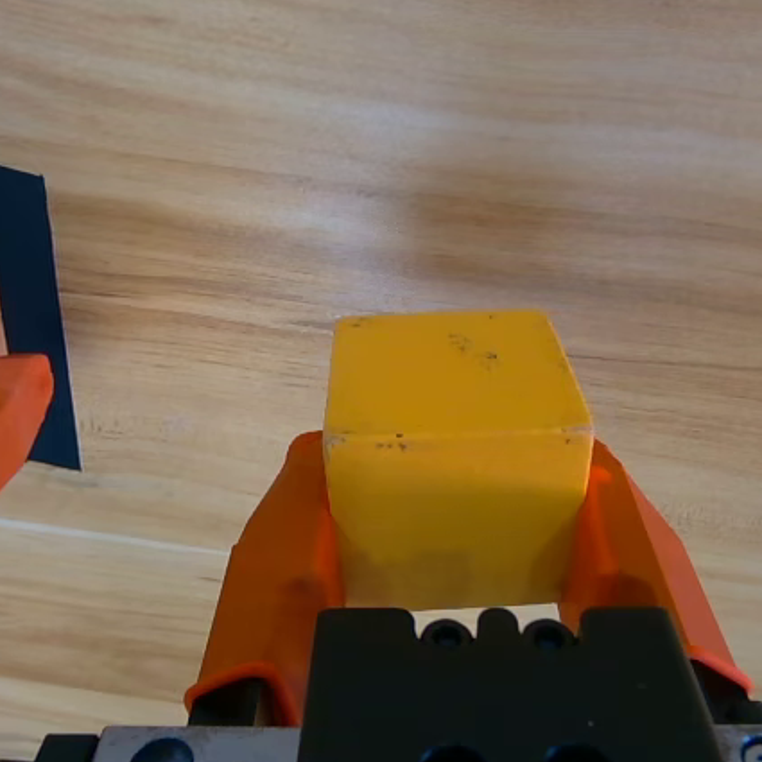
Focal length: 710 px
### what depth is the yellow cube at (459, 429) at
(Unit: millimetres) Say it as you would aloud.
One hundred eleven millimetres.

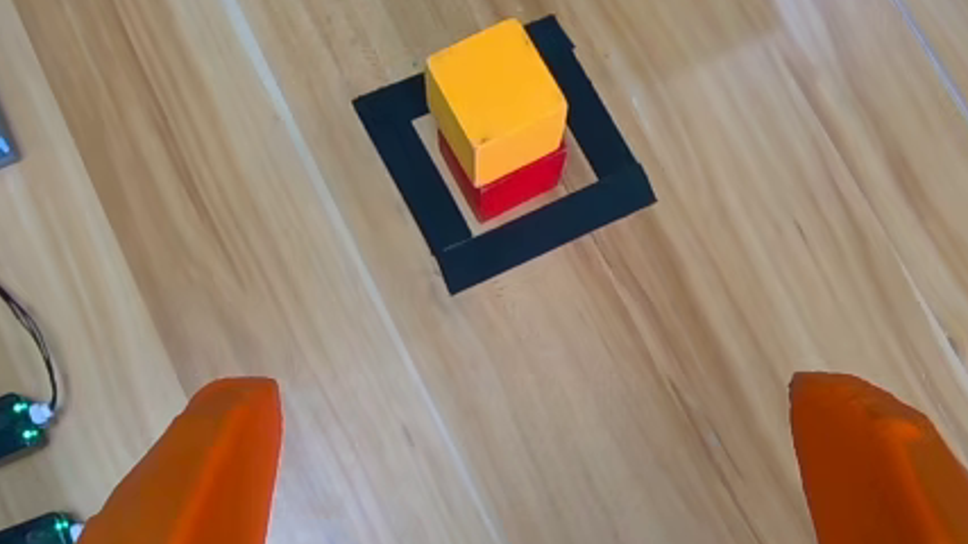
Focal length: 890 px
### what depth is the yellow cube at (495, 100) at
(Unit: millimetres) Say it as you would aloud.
Three hundred eighteen millimetres.

